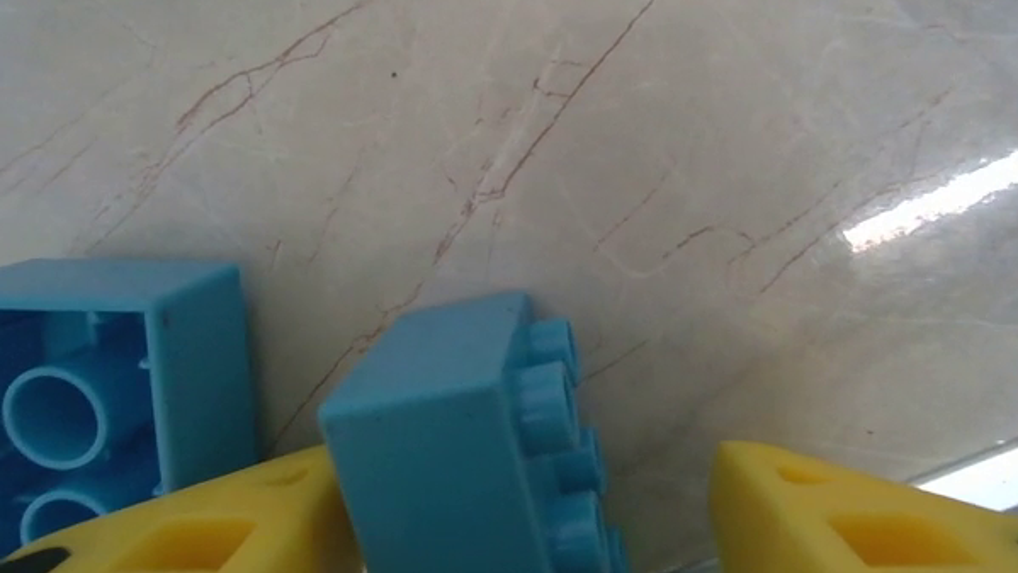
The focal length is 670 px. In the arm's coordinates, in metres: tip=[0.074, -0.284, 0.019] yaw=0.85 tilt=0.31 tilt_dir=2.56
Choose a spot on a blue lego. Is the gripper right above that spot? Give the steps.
Blue lego: at (469, 470)
Going straight down, the gripper lands at: (539, 477)
Offset right in the image ≈ -0.006 m
Offset up in the image ≈ 0.015 m
Image right, in the arm's axes = (cos(yaw), sin(yaw)) = (cos(0.85), sin(0.85)) = (0.660, 0.751)
Image up, in the arm's axes = (-sin(yaw), cos(yaw)) = (-0.751, 0.660)
Move = offset right × image right + offset up × image up = -0.006 × (0.660, 0.751) + 0.015 × (-0.751, 0.660) = (-0.015, 0.005) m
Goal = tip + move = (0.074, -0.284) + (-0.015, 0.005) = (0.059, -0.279) m
Distance to move = √((-0.015)² + 0.005²) = 0.016 m
Lined up (within 0.02 m)? 0.016 < 0.02, so yes
